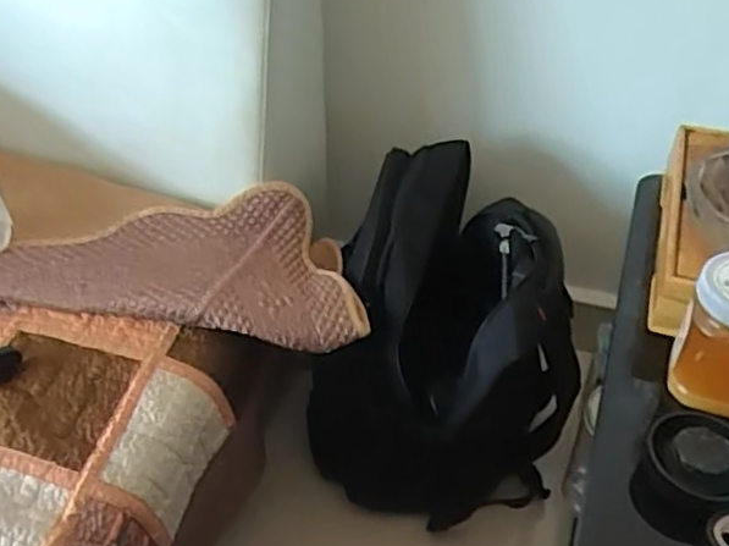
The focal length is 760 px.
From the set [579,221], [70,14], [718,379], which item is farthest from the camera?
[579,221]

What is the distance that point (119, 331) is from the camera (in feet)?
2.397

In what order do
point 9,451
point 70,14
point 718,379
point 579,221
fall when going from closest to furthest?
point 718,379, point 9,451, point 70,14, point 579,221

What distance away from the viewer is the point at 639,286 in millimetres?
681

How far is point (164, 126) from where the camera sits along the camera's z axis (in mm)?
833

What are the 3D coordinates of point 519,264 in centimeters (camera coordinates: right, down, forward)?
(15.4, -0.9, 75.9)

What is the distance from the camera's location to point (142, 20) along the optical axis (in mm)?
763

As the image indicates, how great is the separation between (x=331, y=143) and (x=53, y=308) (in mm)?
653

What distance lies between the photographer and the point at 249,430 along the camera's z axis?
0.840m

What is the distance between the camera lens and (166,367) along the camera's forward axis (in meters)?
0.707

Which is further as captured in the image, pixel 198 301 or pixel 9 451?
pixel 198 301

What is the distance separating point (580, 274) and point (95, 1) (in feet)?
2.382

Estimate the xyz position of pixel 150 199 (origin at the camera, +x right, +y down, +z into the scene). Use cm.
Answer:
(-23.2, -7.9, 81.2)

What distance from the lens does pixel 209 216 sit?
0.805 metres

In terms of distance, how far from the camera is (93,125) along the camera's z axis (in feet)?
2.781

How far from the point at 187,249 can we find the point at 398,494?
1.336 ft

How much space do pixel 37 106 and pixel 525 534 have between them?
0.780 metres

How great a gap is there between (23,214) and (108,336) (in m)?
0.180

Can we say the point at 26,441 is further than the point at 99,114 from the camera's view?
No

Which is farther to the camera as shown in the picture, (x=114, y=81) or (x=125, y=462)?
(x=114, y=81)

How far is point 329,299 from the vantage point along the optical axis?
770mm

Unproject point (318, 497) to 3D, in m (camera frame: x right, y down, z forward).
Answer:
(-0.060, 0.291, 0.980)

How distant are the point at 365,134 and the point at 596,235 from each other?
0.436 metres
